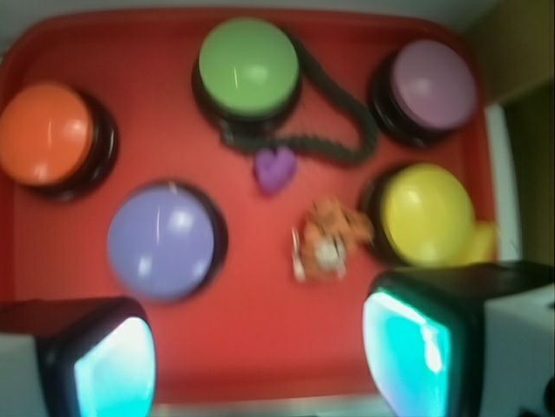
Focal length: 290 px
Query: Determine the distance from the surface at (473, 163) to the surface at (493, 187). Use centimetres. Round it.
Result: Looks like 3 cm.
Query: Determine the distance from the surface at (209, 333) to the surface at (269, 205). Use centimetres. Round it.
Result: Looks like 11 cm.
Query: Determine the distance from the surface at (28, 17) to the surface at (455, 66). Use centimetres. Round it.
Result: Looks like 35 cm.
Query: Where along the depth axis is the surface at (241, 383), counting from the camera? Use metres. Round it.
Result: Roughly 0.21 m from the viewpoint.
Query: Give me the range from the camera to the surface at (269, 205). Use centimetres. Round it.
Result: Maybe 23 cm.
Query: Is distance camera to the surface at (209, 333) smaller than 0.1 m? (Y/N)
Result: N
